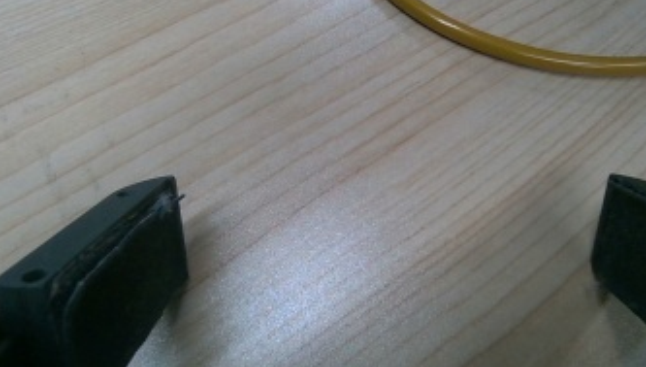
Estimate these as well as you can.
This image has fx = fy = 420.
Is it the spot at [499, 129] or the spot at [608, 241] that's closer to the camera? the spot at [608, 241]
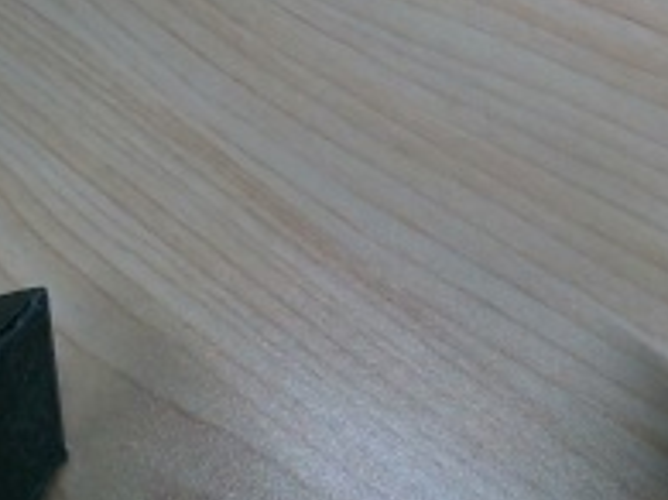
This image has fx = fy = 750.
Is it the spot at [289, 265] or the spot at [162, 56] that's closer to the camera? the spot at [289, 265]
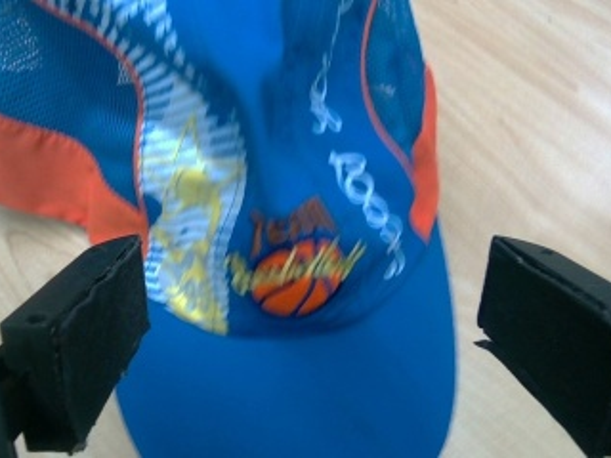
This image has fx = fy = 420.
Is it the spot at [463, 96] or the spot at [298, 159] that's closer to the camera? the spot at [298, 159]
